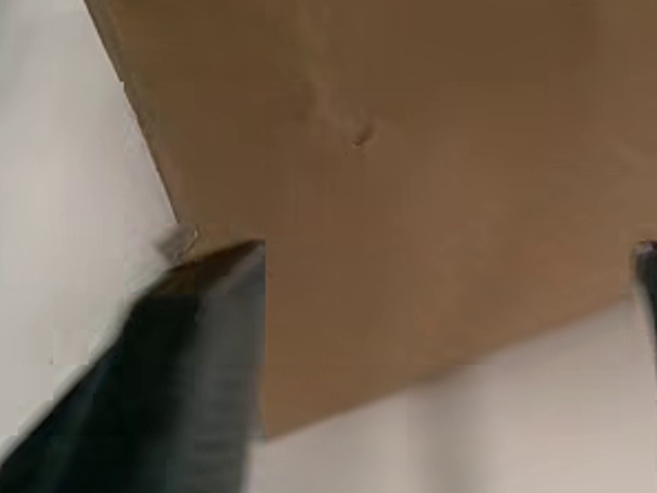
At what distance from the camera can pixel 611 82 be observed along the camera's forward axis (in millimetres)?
127

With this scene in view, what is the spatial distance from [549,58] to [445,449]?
0.344 feet

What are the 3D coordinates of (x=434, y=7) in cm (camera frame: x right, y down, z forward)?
(1.3, -2.9, 10.5)

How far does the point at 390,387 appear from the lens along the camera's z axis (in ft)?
0.649

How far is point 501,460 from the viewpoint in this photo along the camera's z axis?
191 millimetres

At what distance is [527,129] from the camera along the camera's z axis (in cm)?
13.0

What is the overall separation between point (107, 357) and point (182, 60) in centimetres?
4.1

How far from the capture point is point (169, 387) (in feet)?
0.232

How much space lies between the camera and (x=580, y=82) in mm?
125

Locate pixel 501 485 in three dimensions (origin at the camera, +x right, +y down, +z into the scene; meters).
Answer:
(0.037, 0.051, 0.189)

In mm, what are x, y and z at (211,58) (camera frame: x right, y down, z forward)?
(-14, -22, 102)

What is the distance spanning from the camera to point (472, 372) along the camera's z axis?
20.2 centimetres

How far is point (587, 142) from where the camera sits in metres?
0.137

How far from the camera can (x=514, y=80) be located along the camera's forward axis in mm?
120

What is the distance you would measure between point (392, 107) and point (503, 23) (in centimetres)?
1.8
